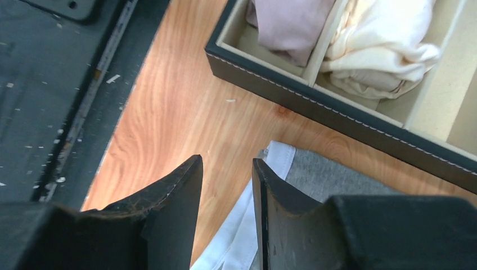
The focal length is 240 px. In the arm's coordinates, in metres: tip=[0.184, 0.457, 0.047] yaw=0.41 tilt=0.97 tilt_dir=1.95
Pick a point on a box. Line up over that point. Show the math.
Box: pixel (423, 140)
Where the gripper would land: (227, 161)
Offset right in the picture ≈ 0.111 m
Offset up in the picture ≈ 0.012 m
Picture right, in the arm's axes = (cos(yaw), sin(yaw)) = (cos(0.41), sin(0.41)) = (0.917, 0.399)
Picture up, in the arm's axes = (-sin(yaw), cos(yaw)) = (-0.399, 0.917)
Move = offset right × picture right + offset up × picture up = 0.111 × (0.917, 0.399) + 0.012 × (-0.399, 0.917) = (0.097, 0.055) m
Target = tip + move = (0.184, 0.457) + (0.097, 0.055) = (0.281, 0.512) m
Length of the move = √(0.097² + 0.055²) = 0.112 m
Lined up before moving (within 0.02 m)? 0.112 ≥ 0.02, so no
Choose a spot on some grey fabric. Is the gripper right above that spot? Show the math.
Grey fabric: pixel (320, 177)
Where the gripper would land: (227, 161)
Offset right in the picture ≈ 0.070 m
Offset up in the picture ≈ -0.012 m
Picture right, in the arm's axes = (cos(yaw), sin(yaw)) = (cos(0.41), sin(0.41)) = (0.917, 0.399)
Picture up, in the arm's axes = (-sin(yaw), cos(yaw)) = (-0.399, 0.917)
Move = offset right × picture right + offset up × picture up = 0.070 × (0.917, 0.399) + (-0.012) × (-0.399, 0.917) = (0.069, 0.017) m
Target = tip + move = (0.184, 0.457) + (0.069, 0.017) = (0.253, 0.474) m
Length of the move = √(0.069² + 0.017²) = 0.071 m
Lined up (within 0.02 m)? 0.071 ≥ 0.02, so no
